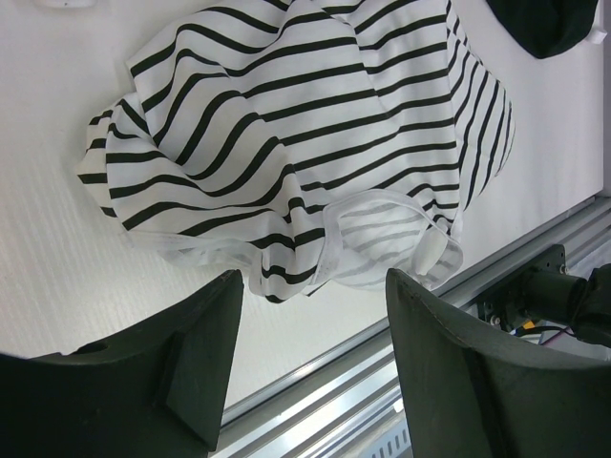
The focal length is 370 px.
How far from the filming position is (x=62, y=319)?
21.7cm

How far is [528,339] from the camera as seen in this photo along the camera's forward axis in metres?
0.524

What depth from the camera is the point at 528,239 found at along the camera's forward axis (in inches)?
19.85

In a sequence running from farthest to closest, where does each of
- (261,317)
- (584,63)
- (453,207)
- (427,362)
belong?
1. (584,63)
2. (453,207)
3. (261,317)
4. (427,362)

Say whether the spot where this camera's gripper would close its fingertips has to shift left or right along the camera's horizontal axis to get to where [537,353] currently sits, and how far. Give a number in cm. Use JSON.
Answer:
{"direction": "right", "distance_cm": 4.1}

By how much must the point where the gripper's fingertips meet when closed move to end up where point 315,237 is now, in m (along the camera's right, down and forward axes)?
(0.002, -0.015, 0.037)

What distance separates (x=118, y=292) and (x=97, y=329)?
2.5 cm

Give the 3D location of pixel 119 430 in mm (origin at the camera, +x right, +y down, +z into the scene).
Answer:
(-32, 33, 61)

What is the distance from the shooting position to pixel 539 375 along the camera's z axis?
0.152 feet

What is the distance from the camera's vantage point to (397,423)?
15.25 inches

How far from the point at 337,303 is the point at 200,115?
0.197 m

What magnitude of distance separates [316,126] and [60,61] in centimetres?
15.2

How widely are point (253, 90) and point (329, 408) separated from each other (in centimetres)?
27.7

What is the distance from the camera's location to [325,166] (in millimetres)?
261

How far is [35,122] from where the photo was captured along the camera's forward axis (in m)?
0.200

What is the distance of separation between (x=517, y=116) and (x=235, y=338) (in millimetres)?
458

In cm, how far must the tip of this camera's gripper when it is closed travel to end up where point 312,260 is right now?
3.7

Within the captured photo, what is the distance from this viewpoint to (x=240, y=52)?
24.4 centimetres

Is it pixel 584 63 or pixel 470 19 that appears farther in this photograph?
pixel 584 63

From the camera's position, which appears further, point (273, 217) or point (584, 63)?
point (584, 63)

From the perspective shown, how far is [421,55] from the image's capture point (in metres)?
0.282

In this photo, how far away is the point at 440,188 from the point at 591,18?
368 millimetres

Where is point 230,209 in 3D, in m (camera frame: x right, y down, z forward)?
(-0.042, -0.011, 0.198)

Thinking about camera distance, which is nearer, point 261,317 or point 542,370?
point 542,370

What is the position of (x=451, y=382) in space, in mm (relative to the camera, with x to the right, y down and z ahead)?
(29, 32, 77)

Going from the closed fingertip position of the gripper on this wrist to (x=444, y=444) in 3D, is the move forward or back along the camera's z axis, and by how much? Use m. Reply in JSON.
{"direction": "back", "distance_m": 0.067}

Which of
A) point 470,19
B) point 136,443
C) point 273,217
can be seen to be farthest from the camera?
point 470,19
